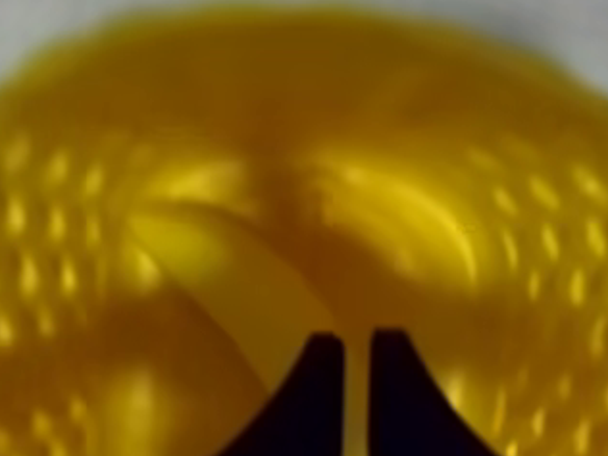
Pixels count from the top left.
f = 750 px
* **pixel <2, 158> distance from viewpoint:** 16 centimeters.
* **distance pixel <462, 6> to pixel <281, 179>:** 9 centimeters.
* **the basket at <585, 239> vs pixel <174, 279> closest:** The basket at <585, 239>.
